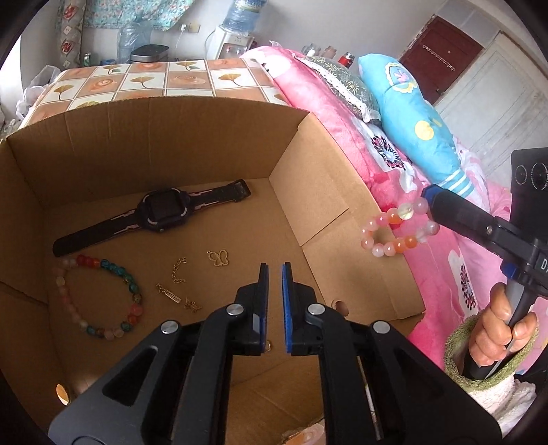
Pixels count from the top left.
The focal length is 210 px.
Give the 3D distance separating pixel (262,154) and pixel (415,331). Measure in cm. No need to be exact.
It comes to 34 centimetres.

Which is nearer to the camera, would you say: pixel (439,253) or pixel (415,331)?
Pixel (415,331) sits closer.

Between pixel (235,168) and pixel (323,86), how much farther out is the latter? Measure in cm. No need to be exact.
About 23 centimetres.

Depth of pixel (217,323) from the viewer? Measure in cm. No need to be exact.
The camera is 7 centimetres from pixel (217,323).

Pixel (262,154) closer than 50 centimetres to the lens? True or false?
True

